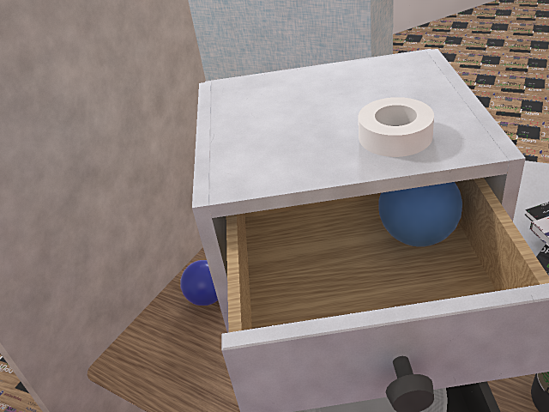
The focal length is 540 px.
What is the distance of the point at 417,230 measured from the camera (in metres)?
0.416

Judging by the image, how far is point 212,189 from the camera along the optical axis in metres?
0.403

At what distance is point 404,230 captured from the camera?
1.382 feet

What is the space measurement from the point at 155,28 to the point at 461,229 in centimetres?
74.5

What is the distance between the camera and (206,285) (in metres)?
0.772

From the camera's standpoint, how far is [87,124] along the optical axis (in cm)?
88.6

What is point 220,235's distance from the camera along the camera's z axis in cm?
43.5

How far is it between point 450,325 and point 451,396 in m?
0.268

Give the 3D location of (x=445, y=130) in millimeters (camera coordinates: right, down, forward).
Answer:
(135, -59, 426)

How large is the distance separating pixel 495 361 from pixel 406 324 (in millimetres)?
78

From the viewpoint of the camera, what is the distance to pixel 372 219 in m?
0.487

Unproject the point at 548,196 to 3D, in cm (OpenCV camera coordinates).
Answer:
(46.5, -1.7, 90.9)

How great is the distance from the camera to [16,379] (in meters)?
1.785

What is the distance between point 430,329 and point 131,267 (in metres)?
0.828
